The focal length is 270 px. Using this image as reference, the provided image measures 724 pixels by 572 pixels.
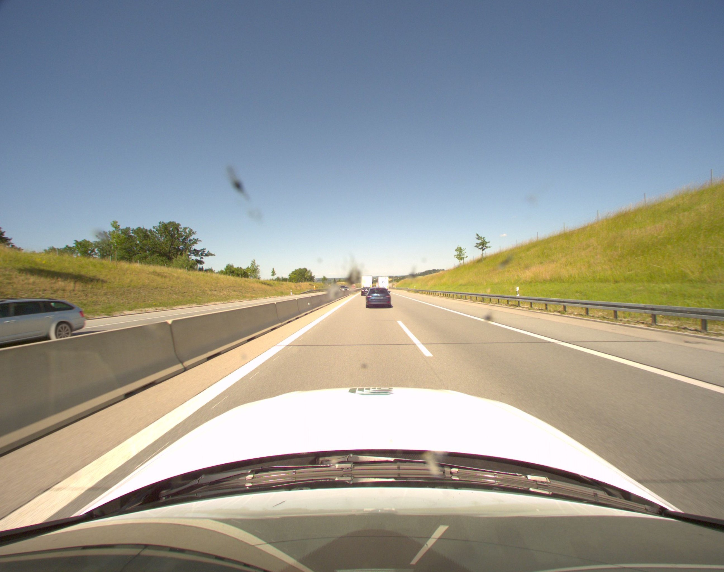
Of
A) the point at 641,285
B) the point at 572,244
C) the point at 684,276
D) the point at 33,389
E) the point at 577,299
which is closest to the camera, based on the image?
the point at 33,389

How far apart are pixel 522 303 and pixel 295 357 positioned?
16.9m

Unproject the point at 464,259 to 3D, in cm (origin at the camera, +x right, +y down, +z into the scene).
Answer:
(1973, -503, 5467)

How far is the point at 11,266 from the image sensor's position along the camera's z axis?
19.7m

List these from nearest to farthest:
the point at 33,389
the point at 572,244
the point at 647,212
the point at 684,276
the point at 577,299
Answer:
the point at 33,389 → the point at 684,276 → the point at 577,299 → the point at 647,212 → the point at 572,244

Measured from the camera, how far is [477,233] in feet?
146

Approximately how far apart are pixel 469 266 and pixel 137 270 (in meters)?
47.0

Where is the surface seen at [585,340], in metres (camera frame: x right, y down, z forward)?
(5.70, 1.46, 7.08)

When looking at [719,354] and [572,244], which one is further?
[572,244]

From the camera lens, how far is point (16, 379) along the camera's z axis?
116 inches

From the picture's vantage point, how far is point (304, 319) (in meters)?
13.1

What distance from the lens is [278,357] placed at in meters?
5.82

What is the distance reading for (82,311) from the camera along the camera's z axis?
394 inches

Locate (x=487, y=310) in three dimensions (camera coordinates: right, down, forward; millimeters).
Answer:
(7004, 1530, 15756)

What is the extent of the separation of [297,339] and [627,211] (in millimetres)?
31767

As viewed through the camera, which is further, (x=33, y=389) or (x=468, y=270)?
(x=468, y=270)

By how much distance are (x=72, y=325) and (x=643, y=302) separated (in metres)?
21.8

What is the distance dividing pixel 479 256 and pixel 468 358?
48.8 metres

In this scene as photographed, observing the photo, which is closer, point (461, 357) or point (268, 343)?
point (461, 357)

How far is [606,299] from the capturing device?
12.9 m

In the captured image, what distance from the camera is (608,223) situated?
25.5 m

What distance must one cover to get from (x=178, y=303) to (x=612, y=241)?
36.9 meters

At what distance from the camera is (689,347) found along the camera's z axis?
6.31 meters
